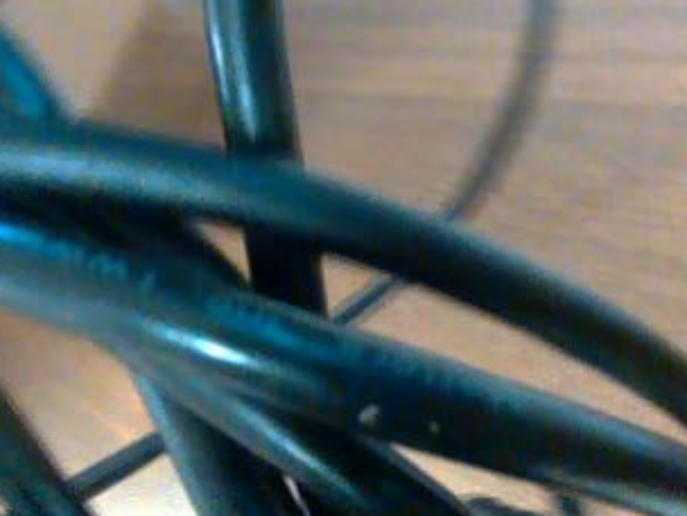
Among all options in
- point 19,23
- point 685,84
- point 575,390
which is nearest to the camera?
point 575,390

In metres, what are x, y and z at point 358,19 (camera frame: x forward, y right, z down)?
(0.737, 0.016, -0.232)

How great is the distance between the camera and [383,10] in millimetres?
720

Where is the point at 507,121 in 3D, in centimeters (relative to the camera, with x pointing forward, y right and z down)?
(57.1, 12.7, -10.5)

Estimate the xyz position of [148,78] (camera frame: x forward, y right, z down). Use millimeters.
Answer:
(951, -244, -224)

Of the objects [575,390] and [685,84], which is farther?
[685,84]

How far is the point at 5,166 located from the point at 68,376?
0.788 meters

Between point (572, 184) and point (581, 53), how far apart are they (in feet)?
0.367

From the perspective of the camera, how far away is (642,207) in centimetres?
47.2

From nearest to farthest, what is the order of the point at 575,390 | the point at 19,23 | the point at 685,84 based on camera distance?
the point at 575,390 → the point at 685,84 → the point at 19,23

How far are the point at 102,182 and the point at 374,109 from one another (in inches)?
24.37

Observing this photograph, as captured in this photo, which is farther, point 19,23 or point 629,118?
point 19,23

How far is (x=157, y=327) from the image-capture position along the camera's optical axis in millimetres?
61

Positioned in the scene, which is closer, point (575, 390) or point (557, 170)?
point (575, 390)

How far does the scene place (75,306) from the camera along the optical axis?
0.061 meters

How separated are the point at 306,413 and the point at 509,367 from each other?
0.440 meters

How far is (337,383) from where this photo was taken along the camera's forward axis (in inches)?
2.37

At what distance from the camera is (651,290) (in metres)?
0.444

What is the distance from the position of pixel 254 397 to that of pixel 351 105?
2.125ft

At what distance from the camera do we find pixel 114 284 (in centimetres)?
6.1

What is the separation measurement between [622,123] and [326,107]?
29.5cm

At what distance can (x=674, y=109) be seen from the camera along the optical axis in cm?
48.8

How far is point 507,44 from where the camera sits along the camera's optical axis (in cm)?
60.4
